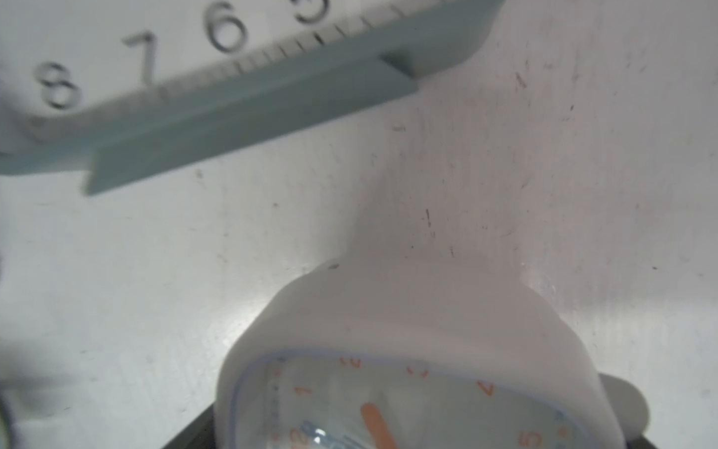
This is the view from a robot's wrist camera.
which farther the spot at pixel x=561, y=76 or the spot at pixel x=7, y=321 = the spot at pixel x=7, y=321
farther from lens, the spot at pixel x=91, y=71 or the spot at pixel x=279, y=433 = the spot at pixel x=91, y=71
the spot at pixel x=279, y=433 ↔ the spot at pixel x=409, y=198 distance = 7.7 cm
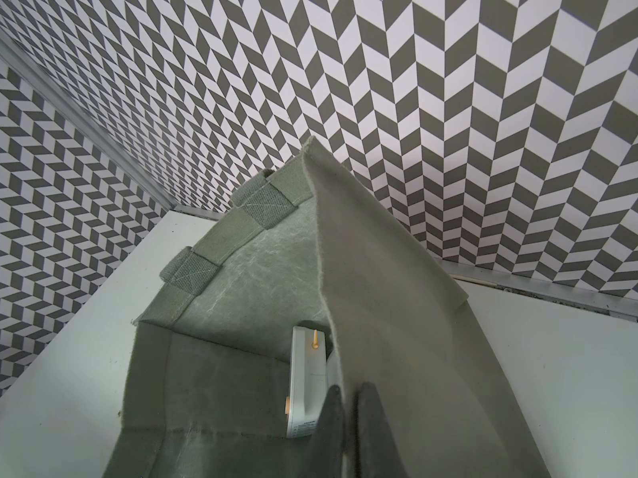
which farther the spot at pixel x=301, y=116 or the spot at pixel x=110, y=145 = the spot at pixel x=110, y=145
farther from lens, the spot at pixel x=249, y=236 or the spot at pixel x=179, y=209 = the spot at pixel x=179, y=209
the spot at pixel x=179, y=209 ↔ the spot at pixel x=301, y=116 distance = 58.5 cm
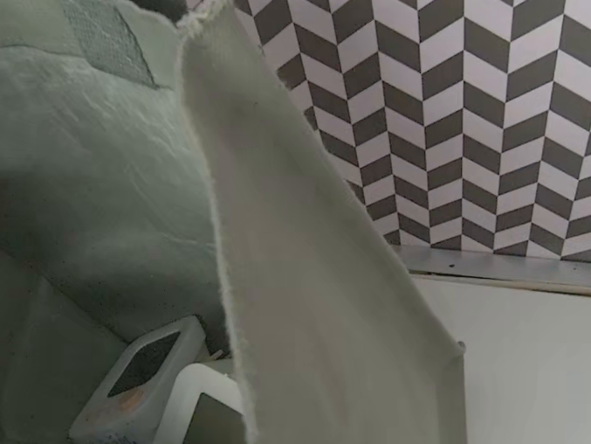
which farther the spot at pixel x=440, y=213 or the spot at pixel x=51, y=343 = the spot at pixel x=440, y=213
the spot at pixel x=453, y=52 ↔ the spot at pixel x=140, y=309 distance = 23.2 cm
